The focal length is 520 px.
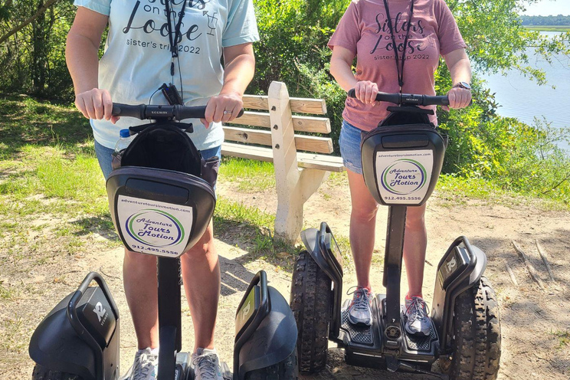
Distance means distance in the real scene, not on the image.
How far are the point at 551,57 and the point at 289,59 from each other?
520cm

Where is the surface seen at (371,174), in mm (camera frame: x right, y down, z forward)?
(332, -60, 1969)

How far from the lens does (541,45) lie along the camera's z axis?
896 centimetres

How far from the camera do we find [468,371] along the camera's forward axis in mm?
2229

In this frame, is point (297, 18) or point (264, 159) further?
point (297, 18)

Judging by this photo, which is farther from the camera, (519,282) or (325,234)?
(519,282)

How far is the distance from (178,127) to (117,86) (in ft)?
1.17

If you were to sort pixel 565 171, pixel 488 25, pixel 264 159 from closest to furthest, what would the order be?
pixel 264 159
pixel 565 171
pixel 488 25

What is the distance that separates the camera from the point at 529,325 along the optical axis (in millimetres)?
2980

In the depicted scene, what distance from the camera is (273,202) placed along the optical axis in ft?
16.2

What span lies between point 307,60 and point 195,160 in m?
5.59

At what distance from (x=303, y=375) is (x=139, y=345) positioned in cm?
84

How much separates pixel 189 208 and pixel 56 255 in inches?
101

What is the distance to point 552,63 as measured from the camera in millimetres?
9603

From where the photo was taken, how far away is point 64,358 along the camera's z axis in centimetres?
168

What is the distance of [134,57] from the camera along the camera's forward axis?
178 centimetres

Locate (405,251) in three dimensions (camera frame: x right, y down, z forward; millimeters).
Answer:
(579, 296, 2473)

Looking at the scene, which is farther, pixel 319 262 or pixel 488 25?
pixel 488 25

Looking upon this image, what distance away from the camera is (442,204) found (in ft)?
16.3

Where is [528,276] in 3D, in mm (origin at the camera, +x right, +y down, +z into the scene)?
(1682, 601, 3561)

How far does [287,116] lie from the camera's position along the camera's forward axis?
3.79 m

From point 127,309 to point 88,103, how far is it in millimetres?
1819

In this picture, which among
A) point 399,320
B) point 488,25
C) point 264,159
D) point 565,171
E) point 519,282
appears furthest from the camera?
point 488,25
